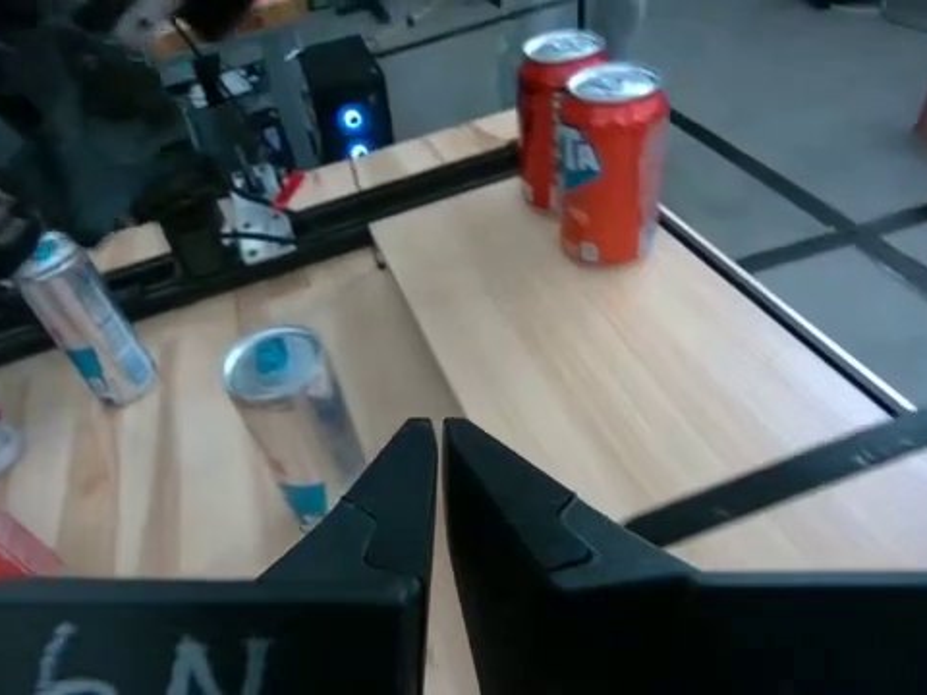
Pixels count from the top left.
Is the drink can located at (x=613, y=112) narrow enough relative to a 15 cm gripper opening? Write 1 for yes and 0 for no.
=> 1
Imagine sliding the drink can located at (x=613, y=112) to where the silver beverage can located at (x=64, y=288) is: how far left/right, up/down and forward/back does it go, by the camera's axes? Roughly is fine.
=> 35 cm left, 10 cm down and 7 cm forward
